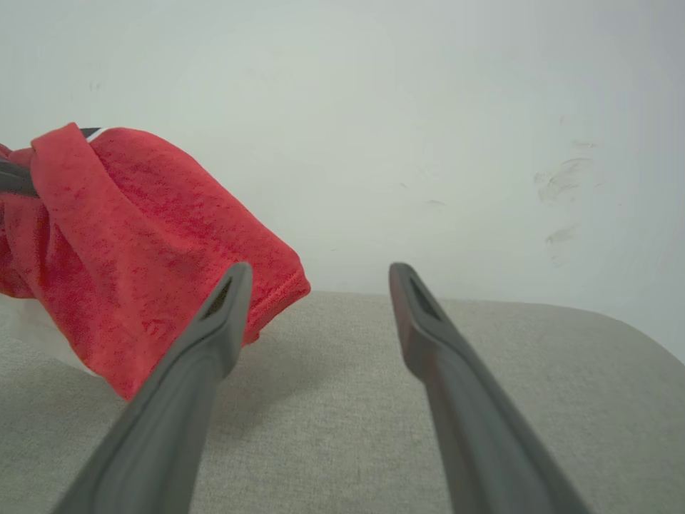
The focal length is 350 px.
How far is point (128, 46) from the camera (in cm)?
51.6
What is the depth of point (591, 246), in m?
0.557
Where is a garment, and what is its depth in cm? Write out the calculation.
Pixel: (117, 248)
Opposite edges: (60, 330), (147, 133)
Size in pixels = sqrt((147 - 60)^2 + (330 - 133)^2) = 215 px
True size: about 11.2 cm
Distance from the camera = focal length * true size / size in pixels = 350 * 11.2 / 215 = 18.2 cm
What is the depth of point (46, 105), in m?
0.564
